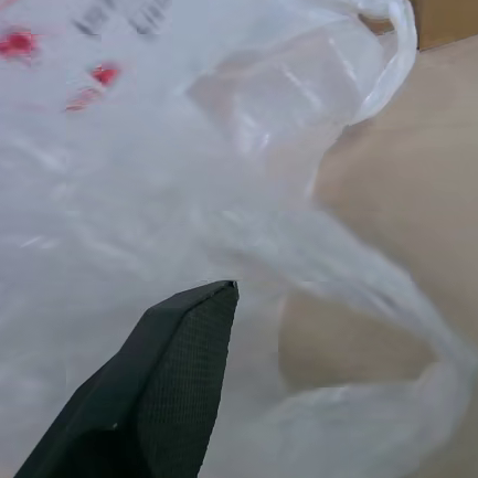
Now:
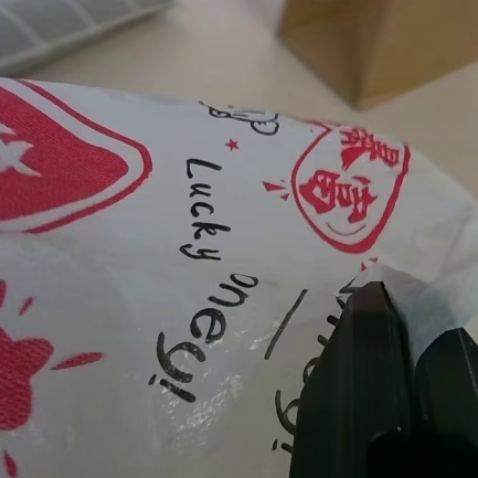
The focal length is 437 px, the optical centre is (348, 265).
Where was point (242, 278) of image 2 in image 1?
out of view
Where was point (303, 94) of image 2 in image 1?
hidden
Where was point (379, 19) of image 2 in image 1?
out of view
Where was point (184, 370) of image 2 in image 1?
out of view
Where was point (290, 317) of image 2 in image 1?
out of view
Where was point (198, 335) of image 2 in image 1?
out of view
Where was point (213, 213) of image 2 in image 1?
out of view
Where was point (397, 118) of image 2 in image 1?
[457, 53]
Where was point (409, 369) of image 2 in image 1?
out of view
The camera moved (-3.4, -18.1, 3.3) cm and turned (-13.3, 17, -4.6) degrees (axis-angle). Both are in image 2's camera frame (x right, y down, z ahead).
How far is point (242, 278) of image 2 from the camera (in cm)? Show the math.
In image 1: out of view, so can't triangulate
Depth ≈ 11.4 cm
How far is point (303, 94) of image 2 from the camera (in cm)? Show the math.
In image 1: hidden, so can't triangulate
Depth ≈ 33.5 cm
